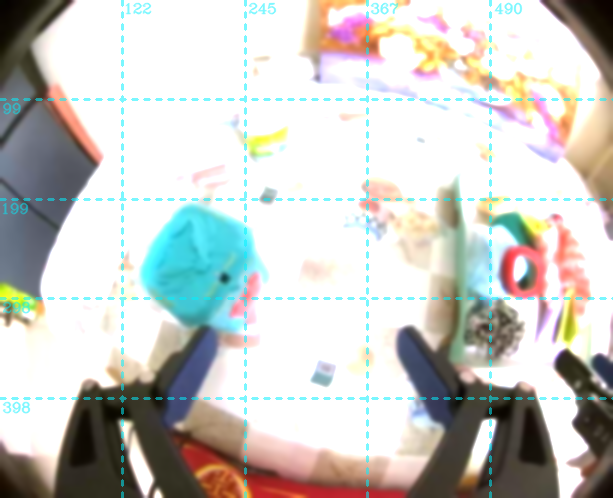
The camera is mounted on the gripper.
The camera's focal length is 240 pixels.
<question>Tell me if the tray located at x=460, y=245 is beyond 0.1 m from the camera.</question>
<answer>yes</answer>
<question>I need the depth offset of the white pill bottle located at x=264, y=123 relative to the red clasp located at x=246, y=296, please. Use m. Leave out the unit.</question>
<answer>0.046</answer>
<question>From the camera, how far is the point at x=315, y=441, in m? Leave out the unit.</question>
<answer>0.168</answer>
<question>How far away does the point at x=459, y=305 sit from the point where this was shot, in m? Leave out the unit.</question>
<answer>0.185</answer>
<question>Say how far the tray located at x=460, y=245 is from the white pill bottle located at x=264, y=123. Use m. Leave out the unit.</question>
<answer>0.253</answer>
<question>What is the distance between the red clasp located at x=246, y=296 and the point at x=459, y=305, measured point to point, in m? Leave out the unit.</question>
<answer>0.193</answer>
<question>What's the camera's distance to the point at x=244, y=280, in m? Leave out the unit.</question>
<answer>0.165</answer>
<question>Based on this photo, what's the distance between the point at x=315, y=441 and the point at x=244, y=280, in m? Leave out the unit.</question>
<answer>0.159</answer>
